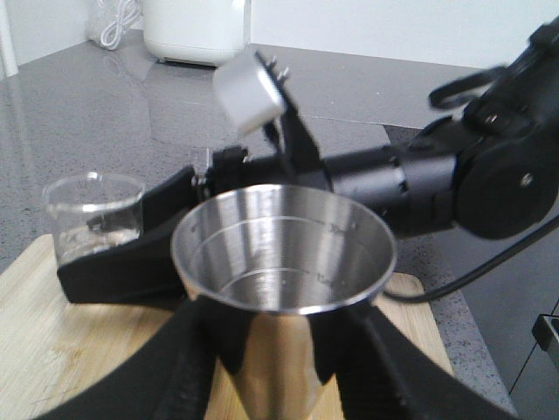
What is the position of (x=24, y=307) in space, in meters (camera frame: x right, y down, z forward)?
(-0.149, 0.067, 0.253)

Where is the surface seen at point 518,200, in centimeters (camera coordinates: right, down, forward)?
(12.8, 0.5, 23.3)

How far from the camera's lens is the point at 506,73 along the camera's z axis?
0.811 ft

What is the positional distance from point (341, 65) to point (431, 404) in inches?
41.54

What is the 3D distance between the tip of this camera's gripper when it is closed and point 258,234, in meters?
0.022

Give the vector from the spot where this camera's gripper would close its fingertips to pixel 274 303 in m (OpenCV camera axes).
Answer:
(-0.001, -0.001, 0.008)

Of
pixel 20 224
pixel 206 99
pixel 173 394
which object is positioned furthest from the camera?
pixel 206 99

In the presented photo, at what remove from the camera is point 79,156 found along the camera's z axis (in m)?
0.473

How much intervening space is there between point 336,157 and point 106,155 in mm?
330

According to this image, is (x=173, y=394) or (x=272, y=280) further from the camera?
(x=272, y=280)

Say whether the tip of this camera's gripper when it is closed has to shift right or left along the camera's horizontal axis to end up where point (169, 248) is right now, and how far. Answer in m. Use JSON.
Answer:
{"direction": "left", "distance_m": 0.053}

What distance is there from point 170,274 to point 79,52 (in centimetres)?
83.9

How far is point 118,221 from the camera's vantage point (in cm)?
22.2

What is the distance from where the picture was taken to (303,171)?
226 millimetres

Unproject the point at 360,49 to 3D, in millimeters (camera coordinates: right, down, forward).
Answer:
(215, -383, 1161)

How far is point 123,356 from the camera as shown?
231mm

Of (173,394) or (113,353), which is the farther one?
(113,353)

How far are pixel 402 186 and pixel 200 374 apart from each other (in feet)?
0.545

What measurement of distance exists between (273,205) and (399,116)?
66.0 centimetres

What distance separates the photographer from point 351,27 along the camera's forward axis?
112.6 cm

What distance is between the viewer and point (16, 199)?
0.382m

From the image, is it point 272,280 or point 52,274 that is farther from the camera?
point 52,274

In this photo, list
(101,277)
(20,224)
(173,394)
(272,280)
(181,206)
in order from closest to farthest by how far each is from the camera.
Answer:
(173,394)
(272,280)
(101,277)
(181,206)
(20,224)

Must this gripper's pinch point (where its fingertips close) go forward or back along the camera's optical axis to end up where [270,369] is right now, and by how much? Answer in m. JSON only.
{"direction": "back", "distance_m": 0.026}

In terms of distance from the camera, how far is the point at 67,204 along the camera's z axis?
216 mm

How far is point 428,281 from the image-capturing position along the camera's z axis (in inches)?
13.47
